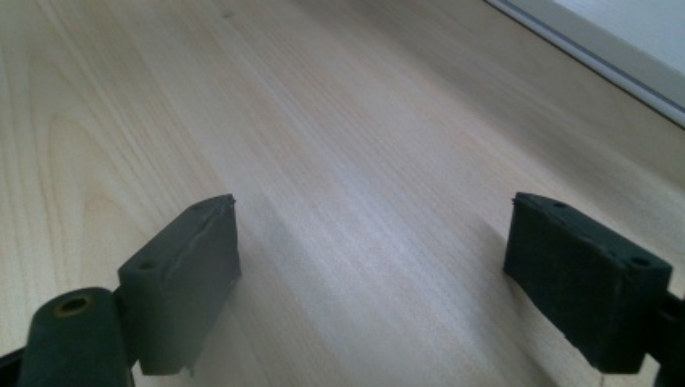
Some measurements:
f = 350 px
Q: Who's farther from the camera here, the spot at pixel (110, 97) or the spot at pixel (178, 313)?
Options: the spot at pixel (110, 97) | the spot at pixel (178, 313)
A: the spot at pixel (110, 97)
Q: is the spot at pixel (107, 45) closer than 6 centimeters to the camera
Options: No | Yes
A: No
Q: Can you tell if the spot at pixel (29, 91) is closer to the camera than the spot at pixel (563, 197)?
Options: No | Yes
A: No
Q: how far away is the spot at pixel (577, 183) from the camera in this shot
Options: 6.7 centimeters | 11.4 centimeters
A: 11.4 centimeters
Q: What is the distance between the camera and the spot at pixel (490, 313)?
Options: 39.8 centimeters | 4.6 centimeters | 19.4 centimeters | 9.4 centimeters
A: 9.4 centimeters
